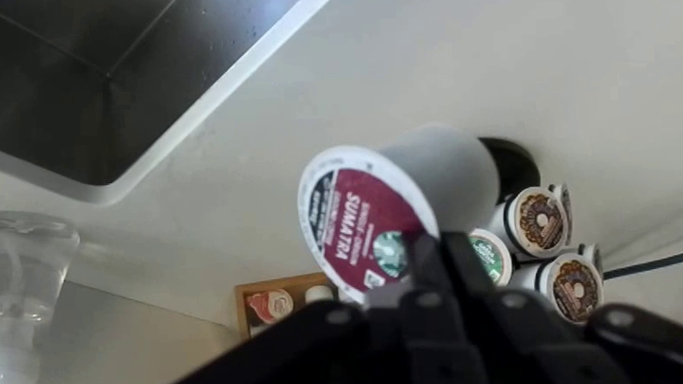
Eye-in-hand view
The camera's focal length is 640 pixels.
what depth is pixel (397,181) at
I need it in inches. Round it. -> Somewhere near 7 inches.
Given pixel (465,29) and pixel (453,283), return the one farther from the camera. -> Pixel (465,29) is the farther one.
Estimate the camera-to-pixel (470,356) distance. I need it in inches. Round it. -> Looks like 4 inches.
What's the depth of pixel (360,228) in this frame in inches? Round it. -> The depth is 7 inches.
